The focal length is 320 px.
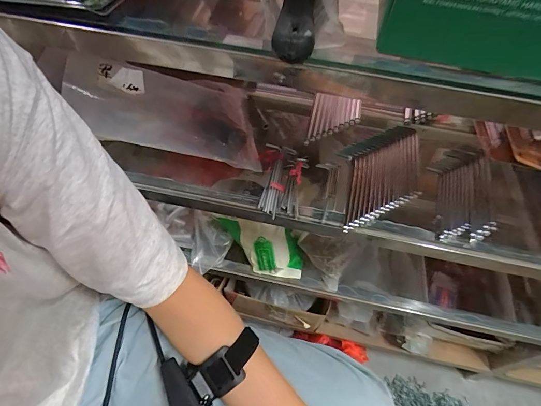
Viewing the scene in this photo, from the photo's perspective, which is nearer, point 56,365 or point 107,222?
point 107,222

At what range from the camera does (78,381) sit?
31.6 cm

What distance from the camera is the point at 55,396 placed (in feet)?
1.009

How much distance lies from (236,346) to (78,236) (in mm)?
177

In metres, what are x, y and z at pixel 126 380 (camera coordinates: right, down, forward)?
(-0.153, 0.189, 0.343)

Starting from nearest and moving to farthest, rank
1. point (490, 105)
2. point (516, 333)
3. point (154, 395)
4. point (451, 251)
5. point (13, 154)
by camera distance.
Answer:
point (13, 154), point (490, 105), point (154, 395), point (451, 251), point (516, 333)

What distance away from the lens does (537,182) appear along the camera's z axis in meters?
0.839

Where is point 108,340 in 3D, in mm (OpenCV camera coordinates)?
(-180, 153, 359)

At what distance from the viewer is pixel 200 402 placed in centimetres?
31.1

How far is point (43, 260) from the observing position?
0.910 ft

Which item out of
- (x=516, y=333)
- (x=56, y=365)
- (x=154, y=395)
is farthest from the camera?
(x=516, y=333)

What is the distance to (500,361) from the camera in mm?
717

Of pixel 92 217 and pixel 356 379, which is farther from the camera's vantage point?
pixel 356 379

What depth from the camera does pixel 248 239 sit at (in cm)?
56.8

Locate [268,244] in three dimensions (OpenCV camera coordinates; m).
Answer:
(-0.003, 0.070, 0.550)

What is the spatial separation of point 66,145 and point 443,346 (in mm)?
869

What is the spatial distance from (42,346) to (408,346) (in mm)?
718

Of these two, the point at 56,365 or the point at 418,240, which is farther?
the point at 418,240

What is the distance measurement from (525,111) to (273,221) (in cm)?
27.8

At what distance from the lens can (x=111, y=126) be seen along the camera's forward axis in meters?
0.353

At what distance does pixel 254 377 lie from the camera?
1.014 ft

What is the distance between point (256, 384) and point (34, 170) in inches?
10.22

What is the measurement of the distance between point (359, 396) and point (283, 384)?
0.093 meters
